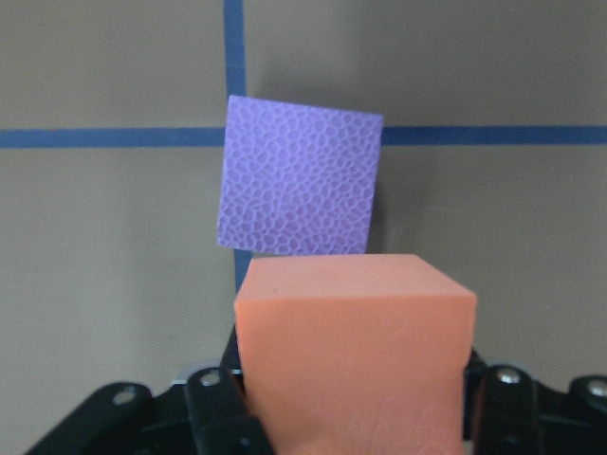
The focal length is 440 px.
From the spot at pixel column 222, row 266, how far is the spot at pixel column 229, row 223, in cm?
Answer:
They're about 7.4 cm apart.
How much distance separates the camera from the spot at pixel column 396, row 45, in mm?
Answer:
Somewhere near 219 mm.
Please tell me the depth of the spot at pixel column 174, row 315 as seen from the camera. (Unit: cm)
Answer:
24.4 cm, roughly.
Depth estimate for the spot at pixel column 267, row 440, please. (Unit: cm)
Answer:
Depth: 7.9 cm.
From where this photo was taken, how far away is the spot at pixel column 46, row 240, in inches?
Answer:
Somewhere near 9.3 in.
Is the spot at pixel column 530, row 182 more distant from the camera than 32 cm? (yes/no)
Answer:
No
